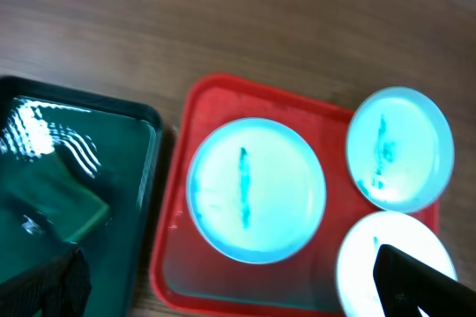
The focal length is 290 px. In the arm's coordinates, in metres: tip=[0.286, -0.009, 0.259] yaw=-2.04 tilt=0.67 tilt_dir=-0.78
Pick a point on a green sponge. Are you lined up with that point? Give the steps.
Green sponge: at (71, 208)
Where the gripper would land if lowered vertically: (178, 223)
Offset right in the image ≈ -0.122 m
Offset up in the image ≈ 0.017 m
Image right, in the arm's axes = (cos(yaw), sin(yaw)) = (cos(-2.04), sin(-2.04)) = (-0.452, -0.892)
Image up, in the arm's axes = (-sin(yaw), cos(yaw)) = (0.892, -0.452)
Move = offset right × image right + offset up × image up = -0.122 × (-0.452, -0.892) + 0.017 × (0.892, -0.452) = (0.070, 0.101) m
Goal = tip + move = (0.286, -0.009) + (0.070, 0.101) = (0.356, 0.092) m
Length of the move = √(0.070² + 0.101²) = 0.123 m
Lined up (within 0.02 m)? 0.123 ≥ 0.02, so no
